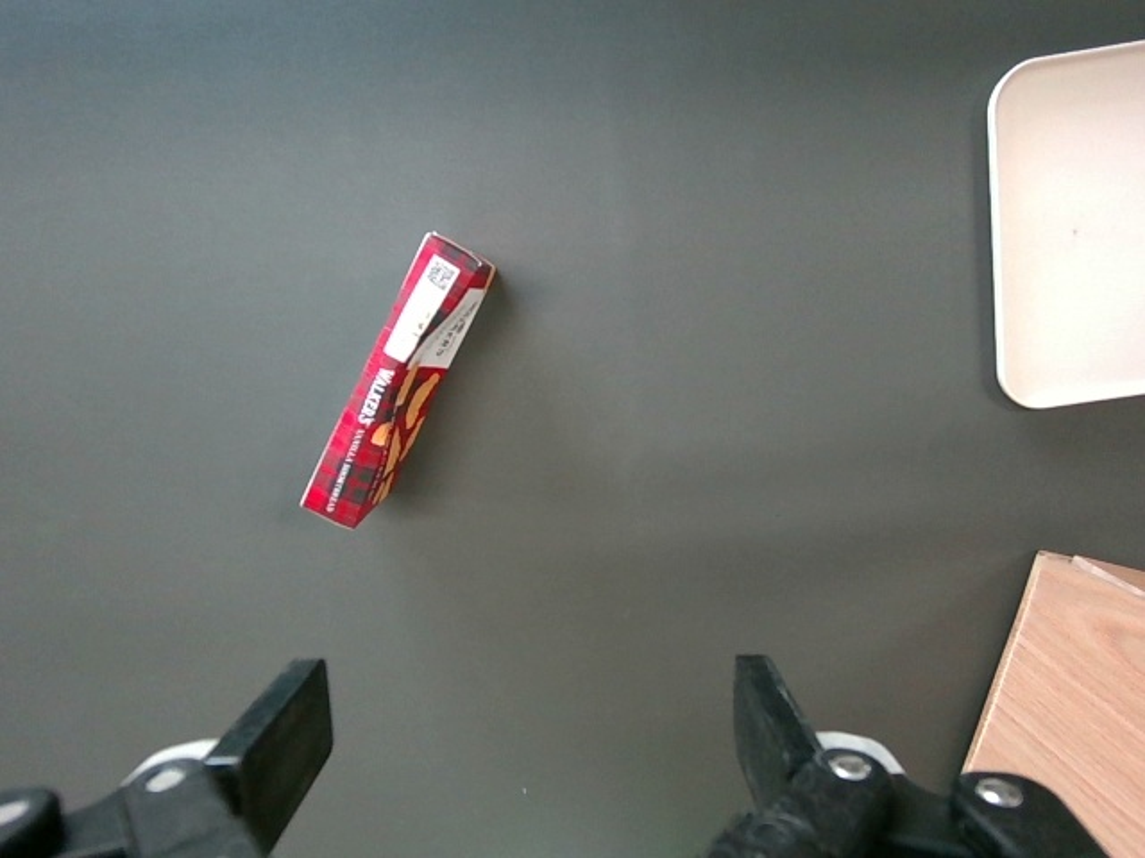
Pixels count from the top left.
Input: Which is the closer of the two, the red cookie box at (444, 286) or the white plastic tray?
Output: The red cookie box is closer.
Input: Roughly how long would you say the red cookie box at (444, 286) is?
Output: I'd guess 0.209 metres.
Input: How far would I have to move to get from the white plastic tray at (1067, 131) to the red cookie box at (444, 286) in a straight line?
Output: They're about 0.485 metres apart.
